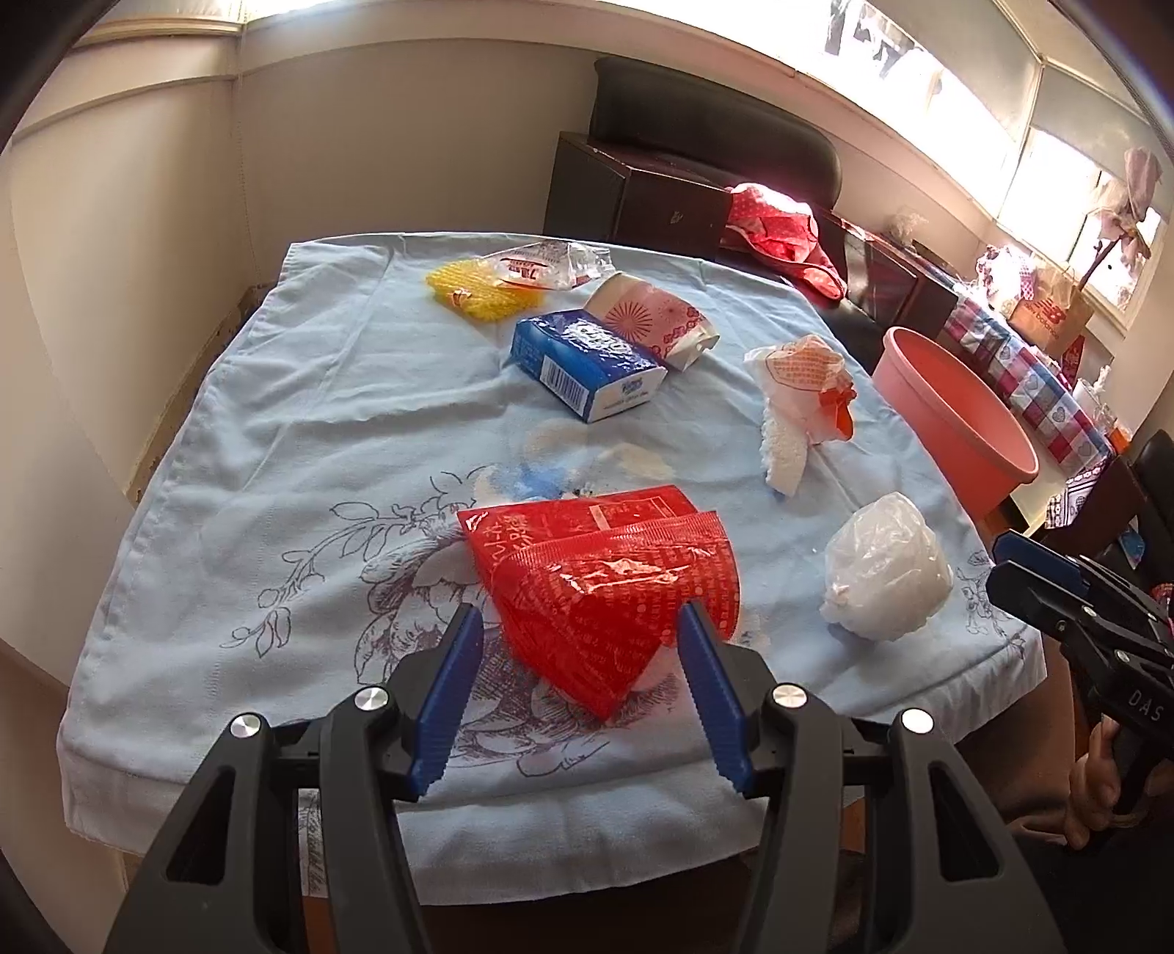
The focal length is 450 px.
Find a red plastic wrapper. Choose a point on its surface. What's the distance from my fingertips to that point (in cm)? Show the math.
Where the fingertips would meet: at (582, 616), depth ≈ 13.1 cm
Red plastic wrapper: at (588, 581), depth ≈ 12.5 cm
Ahead = object depth - fingertip depth = 12.5 - 13.1 = -0.6 cm
Right of the fingertips ≈ 0.2 cm
Down from the fingertips ≈ -1.2 cm
Total distance = √(ahead² + right² + down²) = √((-0.6)² + 0.2² + (-1.2)²) = 1.4 cm
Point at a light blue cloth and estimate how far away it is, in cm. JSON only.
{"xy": [291, 551], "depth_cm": 15.5}
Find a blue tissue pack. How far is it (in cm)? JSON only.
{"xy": [596, 372], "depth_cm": 22.5}
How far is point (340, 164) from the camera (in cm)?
86.1
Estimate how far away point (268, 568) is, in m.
0.15
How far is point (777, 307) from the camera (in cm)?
40.8
